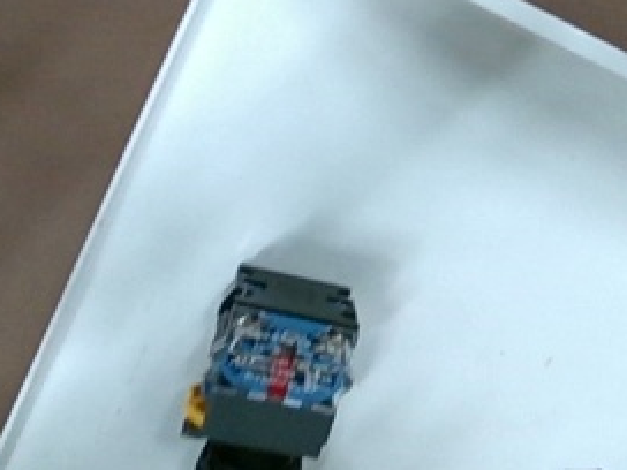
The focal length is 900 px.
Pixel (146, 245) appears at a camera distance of 24.9 centimetres.
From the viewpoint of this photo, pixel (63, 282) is 33.5 centimetres away.
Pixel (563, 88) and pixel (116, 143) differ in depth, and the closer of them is pixel (563, 88).
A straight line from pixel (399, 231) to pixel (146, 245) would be 7.0 centimetres long.
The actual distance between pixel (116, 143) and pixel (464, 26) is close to 14.1 centimetres.
